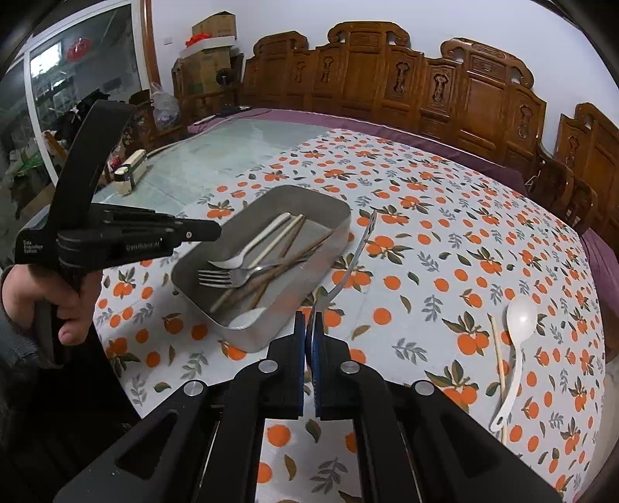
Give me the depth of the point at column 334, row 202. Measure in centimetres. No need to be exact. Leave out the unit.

30

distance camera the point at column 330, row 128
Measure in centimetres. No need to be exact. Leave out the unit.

69

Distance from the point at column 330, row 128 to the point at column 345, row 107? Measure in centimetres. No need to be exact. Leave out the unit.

73

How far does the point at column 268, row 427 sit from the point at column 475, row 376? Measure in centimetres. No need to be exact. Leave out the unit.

21

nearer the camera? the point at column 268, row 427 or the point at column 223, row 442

point at column 223, row 442

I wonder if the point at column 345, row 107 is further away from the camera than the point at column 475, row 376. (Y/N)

Y.

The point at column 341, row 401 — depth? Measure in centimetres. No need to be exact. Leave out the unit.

7

